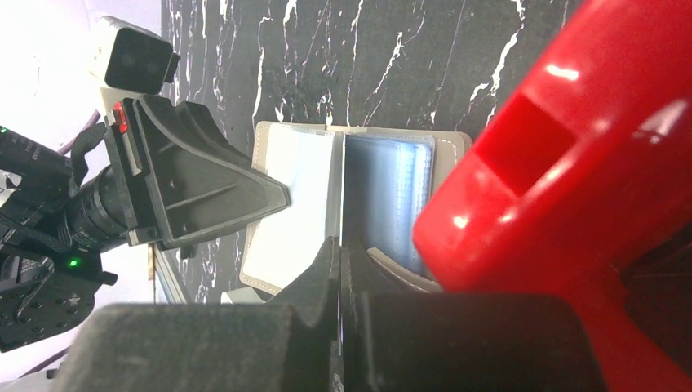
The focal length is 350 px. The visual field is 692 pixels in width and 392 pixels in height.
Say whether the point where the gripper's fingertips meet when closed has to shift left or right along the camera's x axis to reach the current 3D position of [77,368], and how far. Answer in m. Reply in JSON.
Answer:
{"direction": "left", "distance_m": 0.021}

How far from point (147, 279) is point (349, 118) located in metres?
0.68

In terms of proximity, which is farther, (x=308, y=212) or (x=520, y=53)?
(x=308, y=212)

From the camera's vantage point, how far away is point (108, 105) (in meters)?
0.23

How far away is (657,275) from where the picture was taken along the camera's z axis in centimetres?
7.9

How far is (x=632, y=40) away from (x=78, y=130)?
0.66m

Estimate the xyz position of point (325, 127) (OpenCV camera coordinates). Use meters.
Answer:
(-0.012, -0.039, 0.191)

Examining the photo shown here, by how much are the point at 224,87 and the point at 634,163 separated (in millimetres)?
306

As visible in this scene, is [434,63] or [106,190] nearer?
[434,63]

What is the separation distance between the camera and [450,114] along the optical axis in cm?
12.9

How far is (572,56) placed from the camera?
2.58 inches

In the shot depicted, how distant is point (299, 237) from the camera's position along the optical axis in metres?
0.20

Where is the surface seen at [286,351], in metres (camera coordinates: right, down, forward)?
(-0.006, 0.014, 0.033)

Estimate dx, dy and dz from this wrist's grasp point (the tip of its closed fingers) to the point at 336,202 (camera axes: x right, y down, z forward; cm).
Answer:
(-0.3, -1.8, 2.6)

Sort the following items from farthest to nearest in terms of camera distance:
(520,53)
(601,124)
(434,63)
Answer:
1. (434,63)
2. (520,53)
3. (601,124)

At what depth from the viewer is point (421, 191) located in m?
0.13

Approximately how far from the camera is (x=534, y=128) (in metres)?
0.07

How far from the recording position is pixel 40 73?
484mm

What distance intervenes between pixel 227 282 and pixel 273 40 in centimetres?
22.3

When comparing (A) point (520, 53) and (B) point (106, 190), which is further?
(B) point (106, 190)

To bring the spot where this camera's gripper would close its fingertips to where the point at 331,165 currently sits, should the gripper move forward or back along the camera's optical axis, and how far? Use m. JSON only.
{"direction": "forward", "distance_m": 0.025}

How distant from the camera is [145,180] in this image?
22.3 cm

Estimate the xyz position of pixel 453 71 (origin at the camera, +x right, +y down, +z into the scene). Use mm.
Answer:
(38, -46, 127)

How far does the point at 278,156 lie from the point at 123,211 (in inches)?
4.87

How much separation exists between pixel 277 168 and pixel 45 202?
17.1 centimetres

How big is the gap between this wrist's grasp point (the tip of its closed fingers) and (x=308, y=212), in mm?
49

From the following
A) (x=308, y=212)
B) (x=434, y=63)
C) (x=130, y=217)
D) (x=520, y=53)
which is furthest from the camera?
(x=130, y=217)
